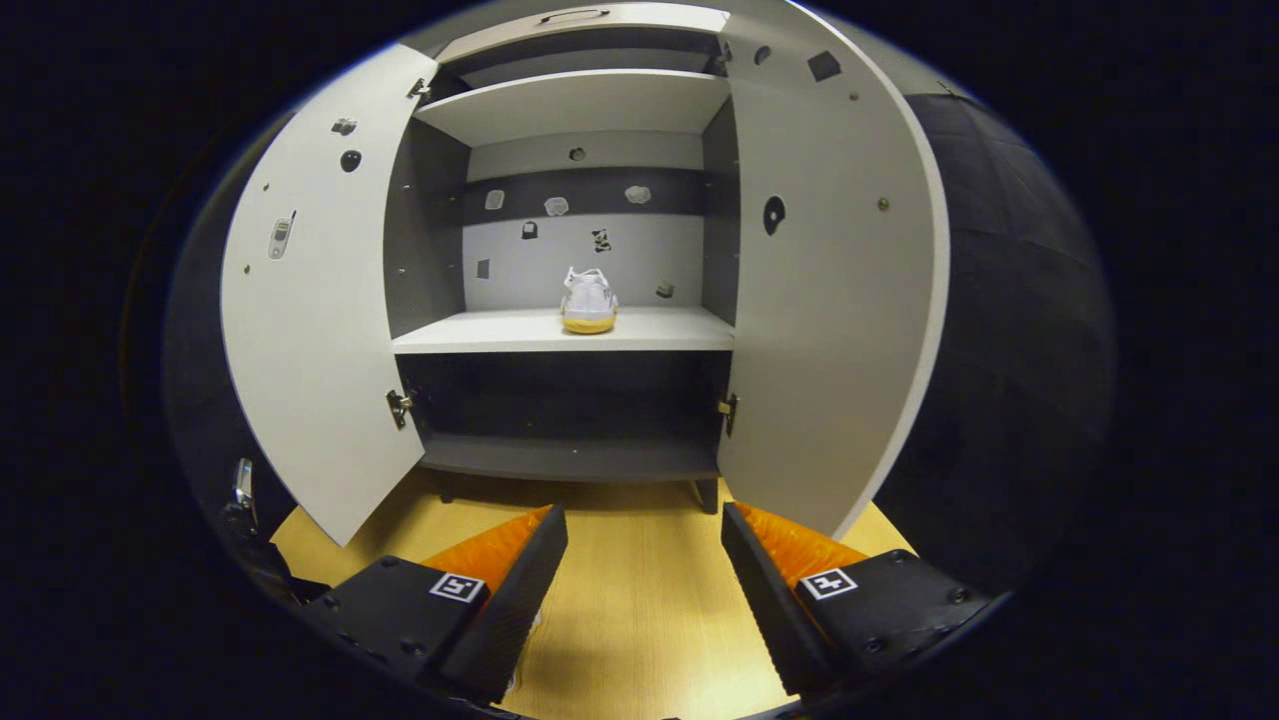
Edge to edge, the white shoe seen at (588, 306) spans 0.064 m.
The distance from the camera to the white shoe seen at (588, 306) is 0.344 m.
